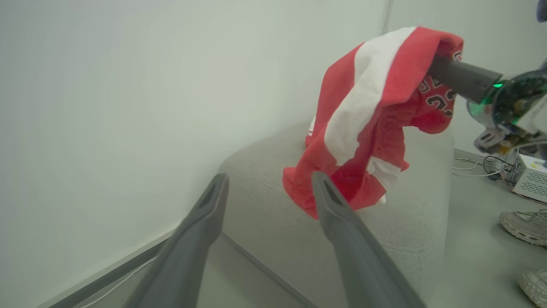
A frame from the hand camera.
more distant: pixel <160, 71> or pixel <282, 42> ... pixel <282, 42>
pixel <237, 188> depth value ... 0.543 metres
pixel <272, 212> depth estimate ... 0.474 metres
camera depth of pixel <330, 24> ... 0.998 metres
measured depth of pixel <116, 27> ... 0.407 metres
